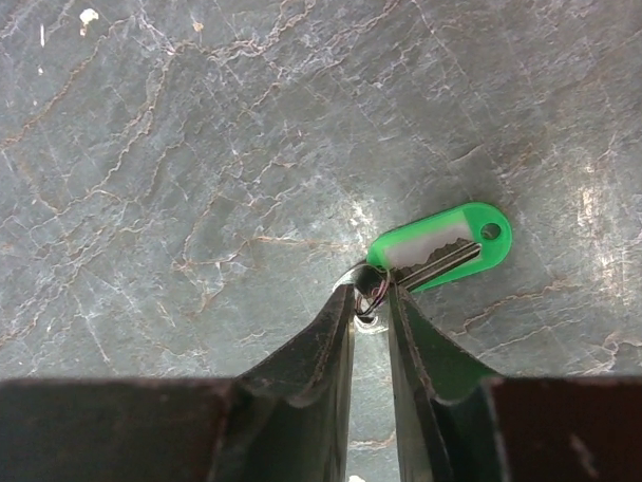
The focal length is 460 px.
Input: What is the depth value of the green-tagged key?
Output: 0.144 m.
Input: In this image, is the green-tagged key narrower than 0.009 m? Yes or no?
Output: No.
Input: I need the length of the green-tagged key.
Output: 0.043 m.
